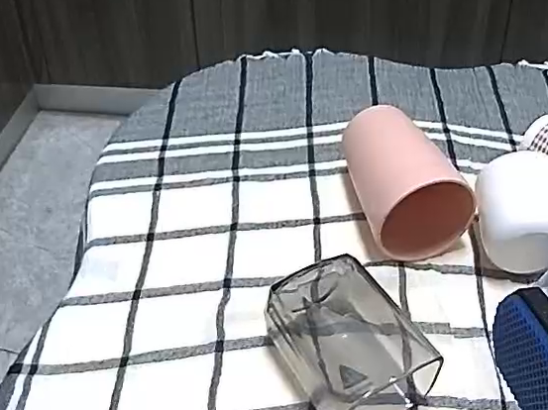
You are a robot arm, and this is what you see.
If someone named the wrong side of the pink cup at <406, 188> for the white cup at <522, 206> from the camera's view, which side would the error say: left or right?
left

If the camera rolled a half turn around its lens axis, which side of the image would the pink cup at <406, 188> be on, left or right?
left

